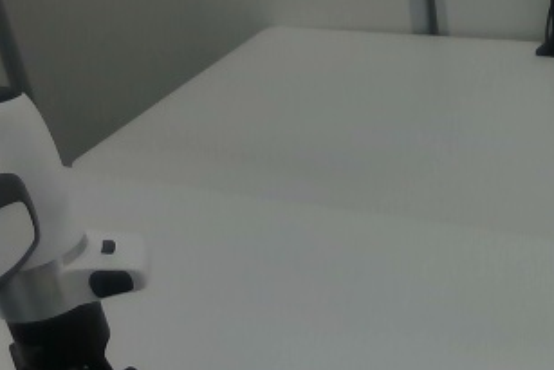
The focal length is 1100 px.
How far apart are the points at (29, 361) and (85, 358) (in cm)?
4.5
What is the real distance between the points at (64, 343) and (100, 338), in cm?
3.4
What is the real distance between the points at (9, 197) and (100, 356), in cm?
18.7
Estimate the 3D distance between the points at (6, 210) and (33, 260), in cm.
7.7
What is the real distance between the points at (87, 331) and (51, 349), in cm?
3.1
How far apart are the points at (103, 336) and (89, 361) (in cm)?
2.5
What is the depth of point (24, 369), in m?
0.970
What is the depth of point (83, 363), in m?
0.900
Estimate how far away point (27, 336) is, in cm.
87.8
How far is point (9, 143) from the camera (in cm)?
79.1
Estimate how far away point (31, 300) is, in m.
0.851
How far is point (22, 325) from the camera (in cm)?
88.0
